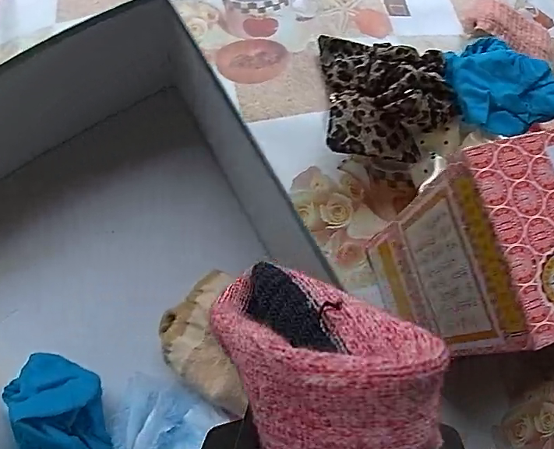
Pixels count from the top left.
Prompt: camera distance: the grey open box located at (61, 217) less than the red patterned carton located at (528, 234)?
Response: no

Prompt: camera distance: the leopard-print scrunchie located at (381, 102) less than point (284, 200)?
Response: no

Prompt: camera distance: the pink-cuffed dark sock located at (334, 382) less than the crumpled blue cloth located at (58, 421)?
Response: yes

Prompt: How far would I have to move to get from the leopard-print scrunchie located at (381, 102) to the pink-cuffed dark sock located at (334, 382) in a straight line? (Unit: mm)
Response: 229 mm

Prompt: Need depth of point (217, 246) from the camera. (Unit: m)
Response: 0.293 m

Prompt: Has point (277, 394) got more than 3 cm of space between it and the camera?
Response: yes

